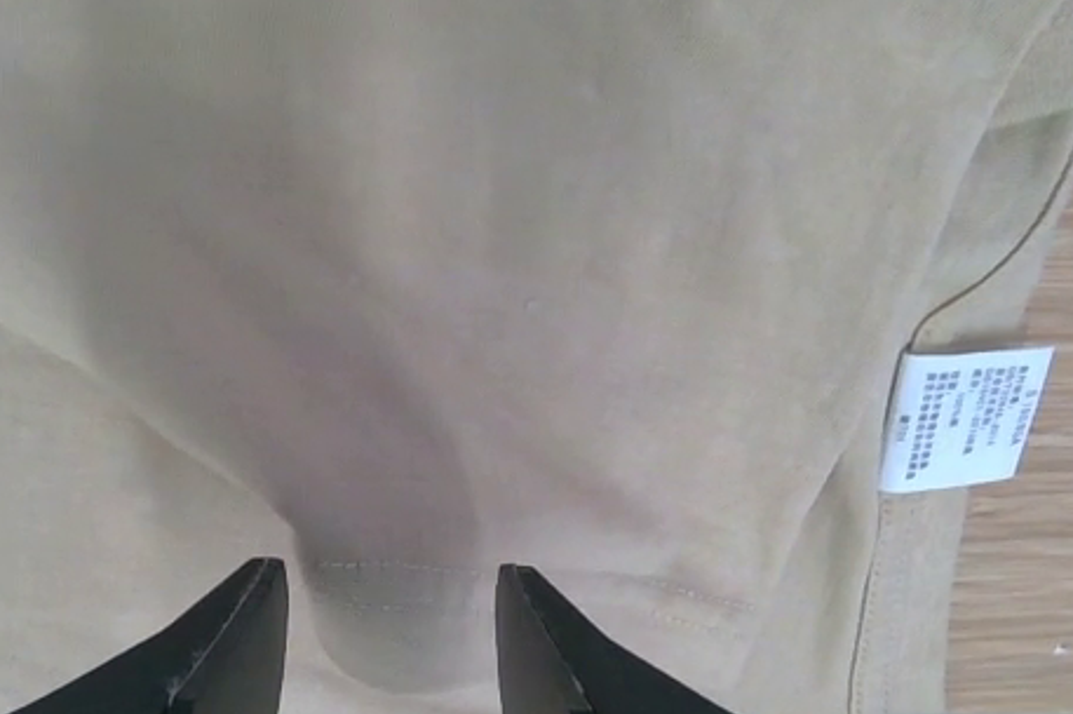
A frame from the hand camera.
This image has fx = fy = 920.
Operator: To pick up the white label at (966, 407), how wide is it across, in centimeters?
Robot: 3.1 centimeters or so.
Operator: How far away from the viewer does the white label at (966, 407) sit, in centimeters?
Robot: The depth is 18.8 centimeters.
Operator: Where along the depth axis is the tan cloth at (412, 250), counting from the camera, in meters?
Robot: It's about 0.163 meters away.
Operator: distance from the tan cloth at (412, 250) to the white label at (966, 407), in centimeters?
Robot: Around 12.0 centimeters, point to point.
